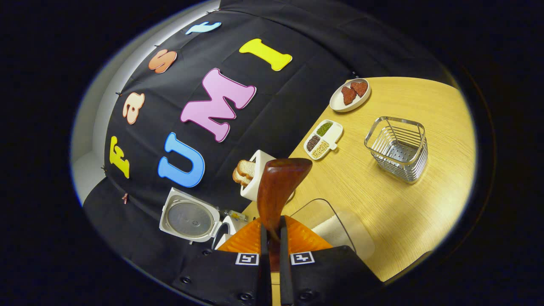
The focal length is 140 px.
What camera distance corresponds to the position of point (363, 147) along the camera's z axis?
0.31 m

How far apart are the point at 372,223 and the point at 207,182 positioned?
0.84 metres

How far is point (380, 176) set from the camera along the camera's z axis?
226mm

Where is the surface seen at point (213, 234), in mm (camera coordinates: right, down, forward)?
(-250, 374, 447)

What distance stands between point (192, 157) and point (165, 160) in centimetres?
21.9

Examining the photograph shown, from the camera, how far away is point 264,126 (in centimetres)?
68.6

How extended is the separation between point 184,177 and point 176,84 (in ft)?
2.11

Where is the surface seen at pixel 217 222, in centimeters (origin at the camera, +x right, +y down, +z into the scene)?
(-22.3, 30.5, 46.2)

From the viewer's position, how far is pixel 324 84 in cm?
63.1

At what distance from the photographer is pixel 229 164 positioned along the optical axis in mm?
744

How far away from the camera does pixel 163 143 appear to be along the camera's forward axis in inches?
24.71

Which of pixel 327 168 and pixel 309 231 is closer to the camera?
pixel 309 231

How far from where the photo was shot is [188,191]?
74.3 cm

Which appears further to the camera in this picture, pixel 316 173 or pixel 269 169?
pixel 316 173

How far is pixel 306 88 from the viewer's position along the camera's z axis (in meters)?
0.63

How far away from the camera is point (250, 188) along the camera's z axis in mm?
423

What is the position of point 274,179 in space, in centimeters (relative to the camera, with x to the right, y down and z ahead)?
(0.2, 1.7, 8.4)

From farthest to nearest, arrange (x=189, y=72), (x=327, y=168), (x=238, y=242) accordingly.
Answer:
(x=189, y=72)
(x=327, y=168)
(x=238, y=242)

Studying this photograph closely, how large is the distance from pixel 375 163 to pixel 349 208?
13.2 cm

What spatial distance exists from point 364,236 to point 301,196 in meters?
0.27

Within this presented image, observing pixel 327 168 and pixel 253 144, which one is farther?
pixel 253 144

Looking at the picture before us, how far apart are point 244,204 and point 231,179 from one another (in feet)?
0.70

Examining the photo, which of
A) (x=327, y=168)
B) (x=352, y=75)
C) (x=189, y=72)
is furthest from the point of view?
(x=352, y=75)
